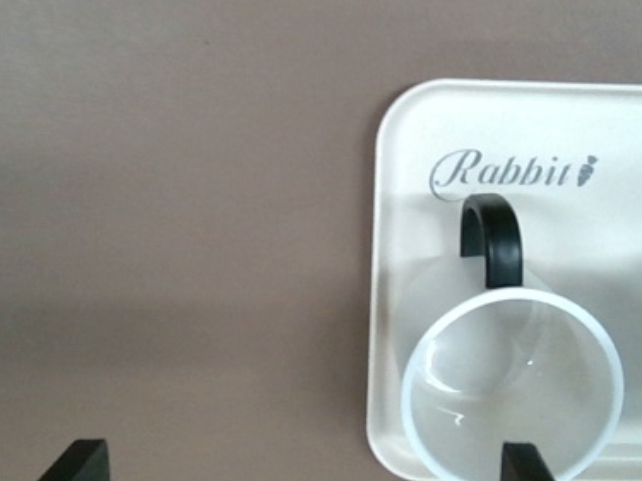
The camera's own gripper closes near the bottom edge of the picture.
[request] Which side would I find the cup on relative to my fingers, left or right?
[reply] right
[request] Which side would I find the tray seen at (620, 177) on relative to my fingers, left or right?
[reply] right
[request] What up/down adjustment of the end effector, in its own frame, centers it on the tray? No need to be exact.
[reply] up: 3 inches
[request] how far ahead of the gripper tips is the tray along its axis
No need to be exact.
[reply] around 8 inches
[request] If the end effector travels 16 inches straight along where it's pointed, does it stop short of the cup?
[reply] no
